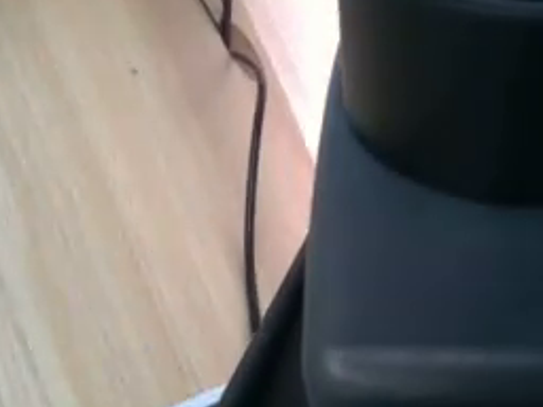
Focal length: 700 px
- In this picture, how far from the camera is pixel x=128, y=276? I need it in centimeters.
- about 28.5 centimeters
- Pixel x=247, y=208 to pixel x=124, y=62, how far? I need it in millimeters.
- about 94 millimeters
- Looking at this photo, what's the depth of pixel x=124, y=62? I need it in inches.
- about 14.1 inches
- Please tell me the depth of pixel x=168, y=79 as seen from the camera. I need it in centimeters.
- about 38.8 centimeters
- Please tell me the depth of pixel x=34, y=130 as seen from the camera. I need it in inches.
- about 11.1 inches
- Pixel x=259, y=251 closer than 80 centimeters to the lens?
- yes
